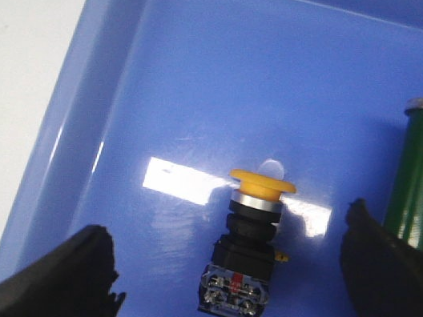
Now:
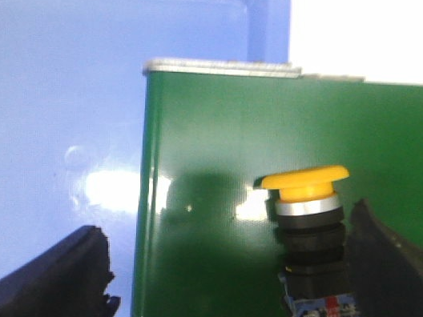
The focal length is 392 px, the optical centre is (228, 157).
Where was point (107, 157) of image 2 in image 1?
[303, 178]
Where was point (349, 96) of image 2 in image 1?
out of view
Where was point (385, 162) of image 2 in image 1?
out of view
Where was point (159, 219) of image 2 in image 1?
hidden
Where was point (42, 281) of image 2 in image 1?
on the gripper
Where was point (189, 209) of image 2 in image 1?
out of view
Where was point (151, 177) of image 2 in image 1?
[403, 220]
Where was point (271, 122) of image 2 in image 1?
out of view
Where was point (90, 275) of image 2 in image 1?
on the gripper
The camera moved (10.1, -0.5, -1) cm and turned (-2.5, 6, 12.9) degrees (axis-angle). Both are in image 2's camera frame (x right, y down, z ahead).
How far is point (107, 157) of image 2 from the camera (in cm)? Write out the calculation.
Same point in image 1: (303, 178)
Lens distortion: small
With the camera's turn undone = (303, 178) rotated by (2.5, -6, -12.9) degrees = (262, 148)
Shift in x = 262 - 107 = 155 px
Pixels from centre = 262 - 228 = 34 px
Depth = (focal length * move right - pixels from centre * move ahead) / shift = (392 * 10.1 - 34 * (-1)) / 155 = (3959.2 - (-34)) / 155 = 3993.2 / 155 = 25.8 cm
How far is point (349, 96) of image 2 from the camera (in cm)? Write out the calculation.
Same point in image 1: out of view, so can't triangulate
Estimated depth ≈ 20.0 cm
